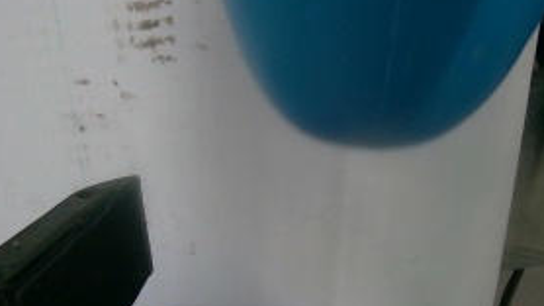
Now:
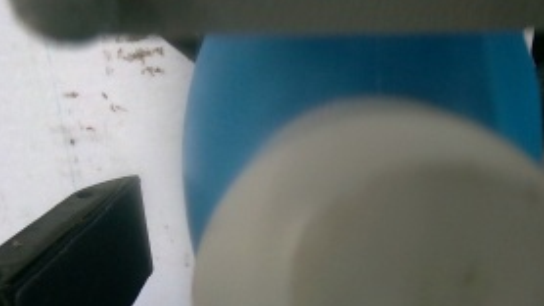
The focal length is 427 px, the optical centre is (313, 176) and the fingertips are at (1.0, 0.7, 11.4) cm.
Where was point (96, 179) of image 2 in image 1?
[103, 170]
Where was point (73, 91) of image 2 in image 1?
[84, 78]
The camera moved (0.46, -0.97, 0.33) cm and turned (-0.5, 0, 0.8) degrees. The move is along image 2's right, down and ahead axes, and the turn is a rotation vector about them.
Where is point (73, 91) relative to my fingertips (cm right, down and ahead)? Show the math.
In image 1: (84, 78)
Lens distortion: small
Corrected for the turn = (84, 78) rotated by (0.5, 0, -0.8) degrees = (82, 77)
Disparity in y = 77 - 91 = -14 px
Pixels from centre = 77 - 176 = -99 px
Depth = (focal length × move down - pixels from centre × move ahead) / disparity = (427 × (-0.97) - (-99) × 0.33) / (-14) = (-414.19 - (-32.67)) / (-14) = -381.52 / (-14) = 27.3 cm
Right of the camera ≈ -15.6 cm
Down from the camera ≈ -5.5 cm
Offset = (right, down, depth) - fingertips = (-15.6, -5.5, 27.3) - (1.0, 0.7, 11.4) = (-16.6, -6.2, 15.9) cm
Would closing now pinch that exact spot? no
